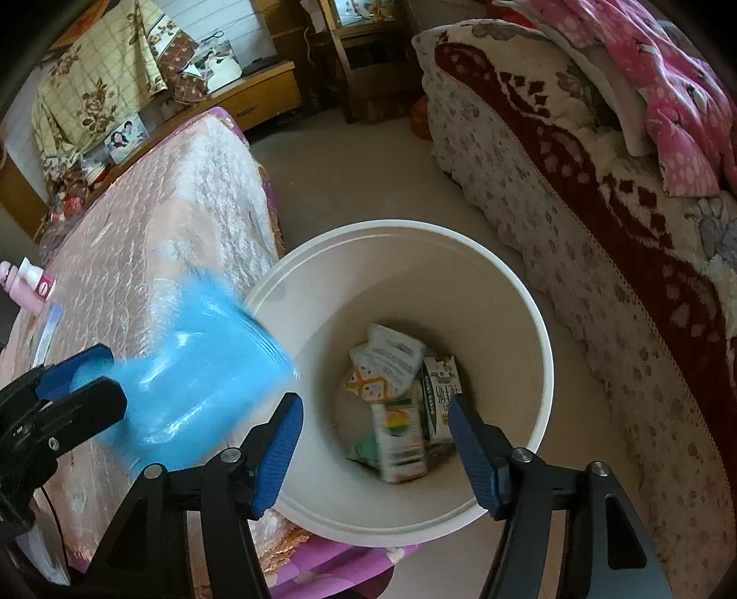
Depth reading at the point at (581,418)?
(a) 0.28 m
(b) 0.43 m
b
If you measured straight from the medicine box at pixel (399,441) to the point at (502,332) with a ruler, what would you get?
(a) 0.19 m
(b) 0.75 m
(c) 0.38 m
a
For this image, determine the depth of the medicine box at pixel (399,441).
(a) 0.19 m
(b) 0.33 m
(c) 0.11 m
b
